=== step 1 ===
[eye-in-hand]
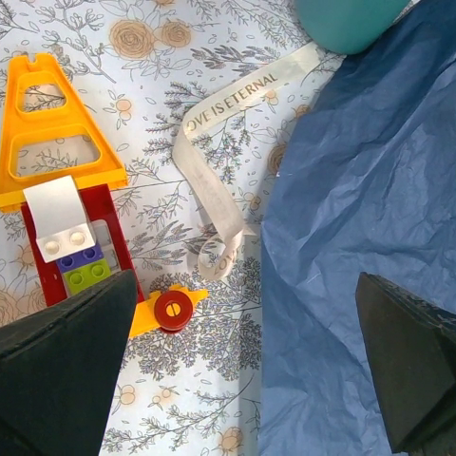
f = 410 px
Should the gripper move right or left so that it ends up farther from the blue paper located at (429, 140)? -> Left.
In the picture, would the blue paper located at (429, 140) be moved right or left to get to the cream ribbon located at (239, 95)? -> Left.
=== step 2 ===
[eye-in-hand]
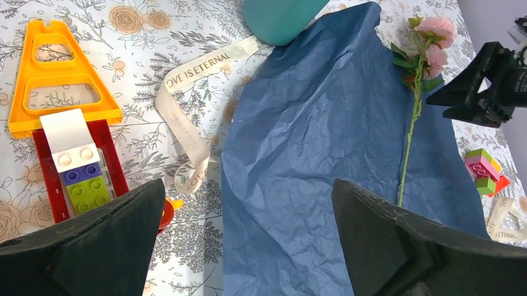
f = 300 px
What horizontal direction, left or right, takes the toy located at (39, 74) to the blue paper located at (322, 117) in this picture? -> Right.
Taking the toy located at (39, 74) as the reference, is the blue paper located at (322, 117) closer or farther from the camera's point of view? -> Farther.
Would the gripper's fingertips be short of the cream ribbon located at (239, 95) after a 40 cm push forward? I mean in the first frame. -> Nope.
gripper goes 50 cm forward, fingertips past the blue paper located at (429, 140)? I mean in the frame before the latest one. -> Yep.
